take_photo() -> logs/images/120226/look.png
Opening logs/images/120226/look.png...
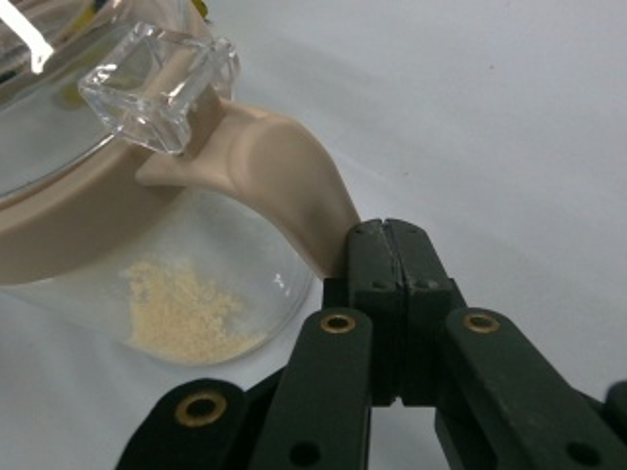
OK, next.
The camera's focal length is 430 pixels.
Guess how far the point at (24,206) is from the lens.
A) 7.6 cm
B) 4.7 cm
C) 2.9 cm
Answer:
A
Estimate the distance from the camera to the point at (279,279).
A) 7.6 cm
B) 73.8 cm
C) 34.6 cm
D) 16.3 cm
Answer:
D
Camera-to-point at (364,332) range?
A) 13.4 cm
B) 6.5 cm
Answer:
B
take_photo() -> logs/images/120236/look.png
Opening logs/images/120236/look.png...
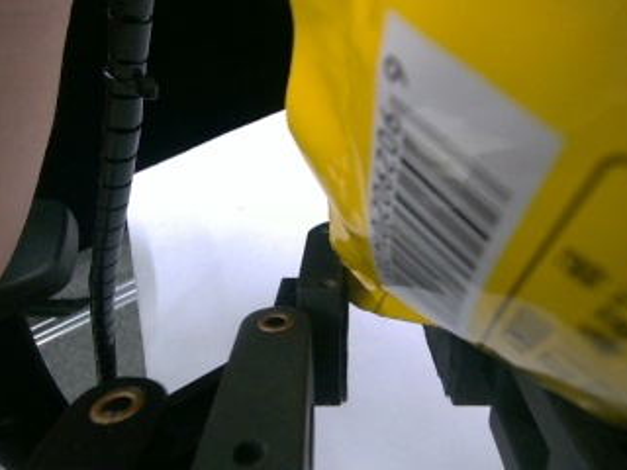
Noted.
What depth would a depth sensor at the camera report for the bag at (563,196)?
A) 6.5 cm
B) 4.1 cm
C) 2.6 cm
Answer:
B
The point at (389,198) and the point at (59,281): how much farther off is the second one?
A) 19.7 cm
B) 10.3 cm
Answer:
A
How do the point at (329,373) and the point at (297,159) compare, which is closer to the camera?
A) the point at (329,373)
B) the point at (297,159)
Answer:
A
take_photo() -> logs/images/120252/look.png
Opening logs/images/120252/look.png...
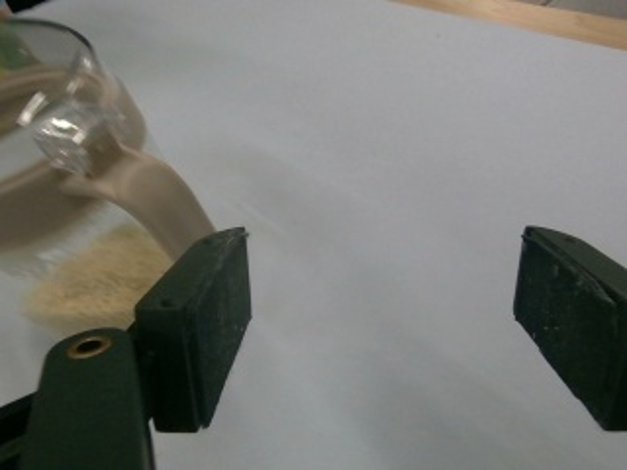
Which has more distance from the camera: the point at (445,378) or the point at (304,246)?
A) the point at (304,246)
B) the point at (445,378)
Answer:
A
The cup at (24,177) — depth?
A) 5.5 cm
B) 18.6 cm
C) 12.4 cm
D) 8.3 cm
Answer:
C
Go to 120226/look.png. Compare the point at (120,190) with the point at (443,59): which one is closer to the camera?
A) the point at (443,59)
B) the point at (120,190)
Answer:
B
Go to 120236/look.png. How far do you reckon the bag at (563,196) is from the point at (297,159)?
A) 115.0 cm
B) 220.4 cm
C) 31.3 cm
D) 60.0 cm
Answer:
C
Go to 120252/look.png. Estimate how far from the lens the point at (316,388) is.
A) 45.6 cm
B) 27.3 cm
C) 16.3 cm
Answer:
C
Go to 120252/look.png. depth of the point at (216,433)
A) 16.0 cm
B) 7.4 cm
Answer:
A
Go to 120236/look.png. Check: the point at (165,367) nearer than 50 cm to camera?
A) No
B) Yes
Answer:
B
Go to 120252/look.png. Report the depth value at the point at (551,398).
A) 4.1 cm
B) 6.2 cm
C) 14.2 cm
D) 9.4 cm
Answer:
C
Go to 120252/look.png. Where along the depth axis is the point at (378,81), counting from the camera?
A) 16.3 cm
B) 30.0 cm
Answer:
B
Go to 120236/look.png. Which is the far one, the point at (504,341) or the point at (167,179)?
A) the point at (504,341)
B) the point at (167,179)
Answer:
B
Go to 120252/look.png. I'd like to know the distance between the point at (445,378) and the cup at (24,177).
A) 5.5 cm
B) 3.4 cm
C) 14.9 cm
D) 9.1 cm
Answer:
C
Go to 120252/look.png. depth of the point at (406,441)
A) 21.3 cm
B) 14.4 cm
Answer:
B
